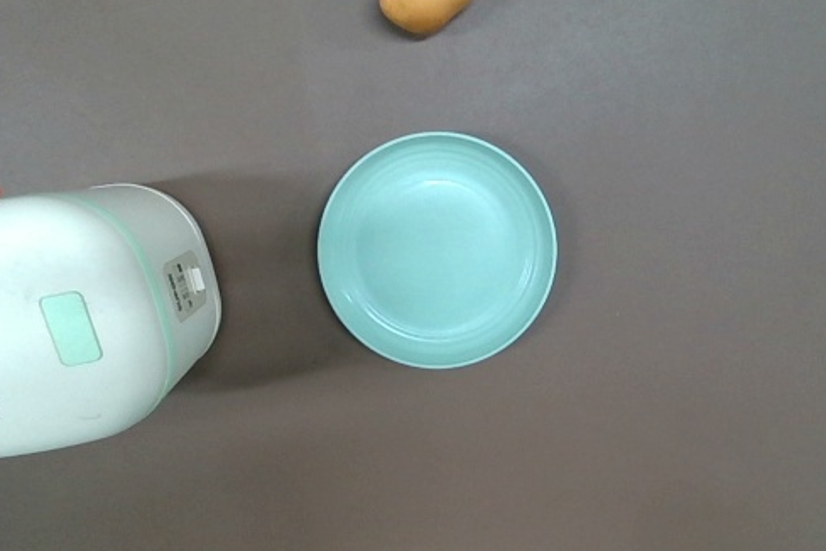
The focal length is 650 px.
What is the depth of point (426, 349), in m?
0.575
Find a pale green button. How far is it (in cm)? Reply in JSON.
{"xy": [63, 311], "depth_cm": 38.7}
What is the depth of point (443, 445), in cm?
62.0
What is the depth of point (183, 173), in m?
0.544
